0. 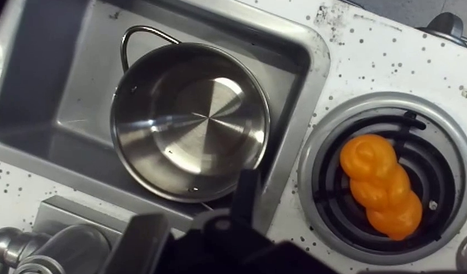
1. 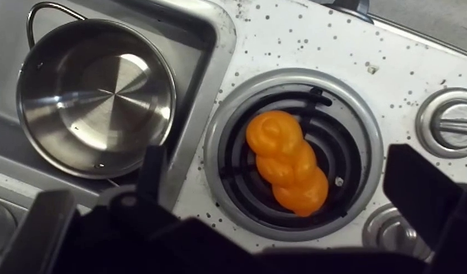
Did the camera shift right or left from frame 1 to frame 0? left
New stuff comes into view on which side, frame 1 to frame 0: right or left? left
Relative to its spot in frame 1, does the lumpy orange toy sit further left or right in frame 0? right
